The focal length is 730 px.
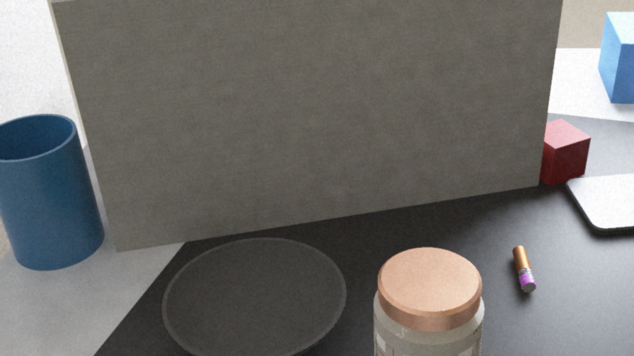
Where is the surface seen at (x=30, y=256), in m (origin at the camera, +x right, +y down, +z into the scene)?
(-0.234, 0.064, 0.601)

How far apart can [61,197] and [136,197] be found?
2.27 inches

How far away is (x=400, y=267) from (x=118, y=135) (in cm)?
26.3

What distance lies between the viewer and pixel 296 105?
0.580 meters

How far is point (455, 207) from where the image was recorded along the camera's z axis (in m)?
0.651

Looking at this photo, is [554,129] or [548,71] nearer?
[548,71]

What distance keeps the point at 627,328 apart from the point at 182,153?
35.6 cm

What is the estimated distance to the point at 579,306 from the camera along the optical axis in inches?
21.24

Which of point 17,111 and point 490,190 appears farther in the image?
point 17,111

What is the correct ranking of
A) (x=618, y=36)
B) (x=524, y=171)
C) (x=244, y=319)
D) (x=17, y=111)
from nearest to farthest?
1. (x=244, y=319)
2. (x=524, y=171)
3. (x=618, y=36)
4. (x=17, y=111)

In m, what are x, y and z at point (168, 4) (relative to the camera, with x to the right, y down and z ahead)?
(-0.105, -0.122, 0.518)

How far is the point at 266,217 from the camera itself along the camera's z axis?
0.633m

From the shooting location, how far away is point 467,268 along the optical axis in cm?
41.3

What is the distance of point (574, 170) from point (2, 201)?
0.494 metres

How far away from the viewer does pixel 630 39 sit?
2.499ft

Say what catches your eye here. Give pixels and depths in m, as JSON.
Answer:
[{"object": "bowl", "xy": [255, 299], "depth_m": 0.559}, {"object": "jar", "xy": [428, 305], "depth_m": 0.389}, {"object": "mug", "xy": [47, 193], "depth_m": 0.570}, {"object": "cube", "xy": [563, 152], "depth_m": 0.656}]

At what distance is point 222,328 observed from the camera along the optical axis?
21.05 inches

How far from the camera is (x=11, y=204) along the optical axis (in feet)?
1.879
